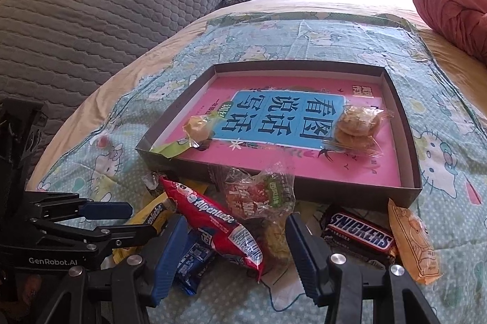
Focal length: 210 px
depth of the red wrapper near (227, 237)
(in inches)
The red wrapper near (227, 237) sits about 5.8 in away.
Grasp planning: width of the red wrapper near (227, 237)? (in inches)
I'd estimate 1.1 in.
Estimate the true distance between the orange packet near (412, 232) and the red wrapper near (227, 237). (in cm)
About 14.2 cm.
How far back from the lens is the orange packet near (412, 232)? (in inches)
That's 4.4 in.
